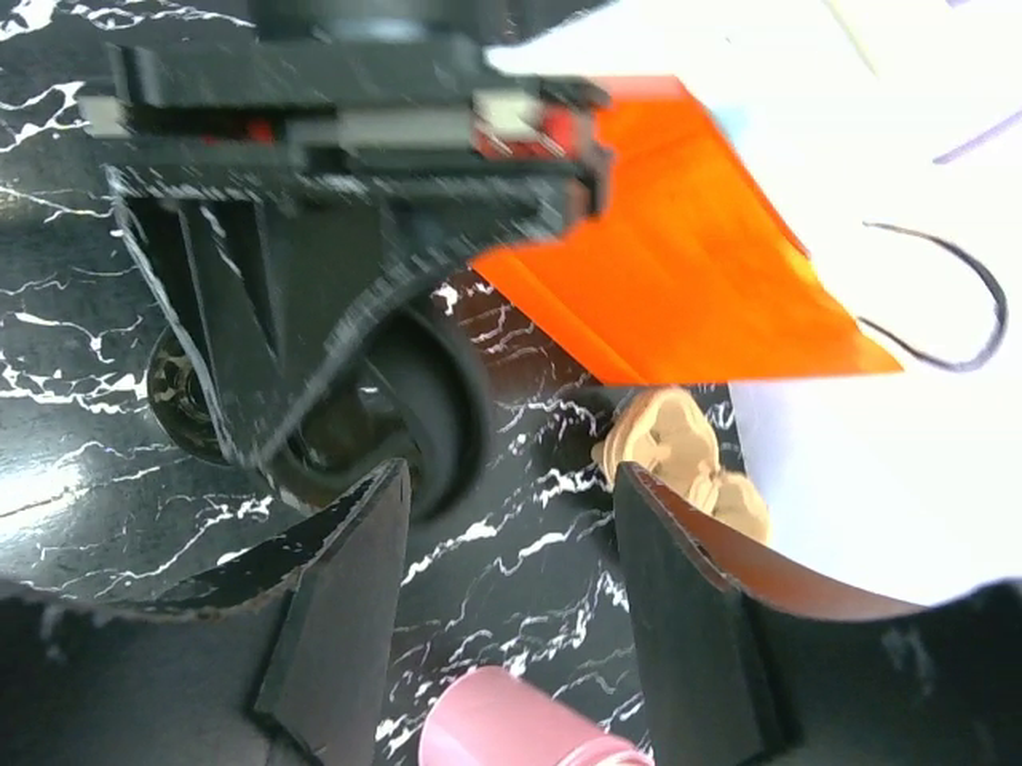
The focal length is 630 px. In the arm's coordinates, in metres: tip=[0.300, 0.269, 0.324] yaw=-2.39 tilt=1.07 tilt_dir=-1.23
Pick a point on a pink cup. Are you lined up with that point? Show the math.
Pink cup: at (491, 718)
Where the gripper would land if lowered vertically: (449, 466)
Offset right in the picture ≈ 0.163 m
Offset up in the picture ≈ -0.195 m
Picture right, in the arm's axes = (cos(yaw), sin(yaw)) = (cos(-2.39), sin(-2.39)) = (-0.731, -0.683)
Picture up, in the arm's axes = (-sin(yaw), cos(yaw)) = (0.683, -0.731)
Move = offset right · picture right + offset up · picture up = 0.163 · (-0.731, -0.683) + (-0.195) · (0.683, -0.731) = (-0.252, 0.031) m
Goal = tip + move = (0.300, 0.269) + (-0.252, 0.031) = (0.048, 0.300) m
Distance to move = √((-0.252)² + 0.031²) = 0.254 m
Lined up (within 0.02 m)? 0.254 ≥ 0.02, so no
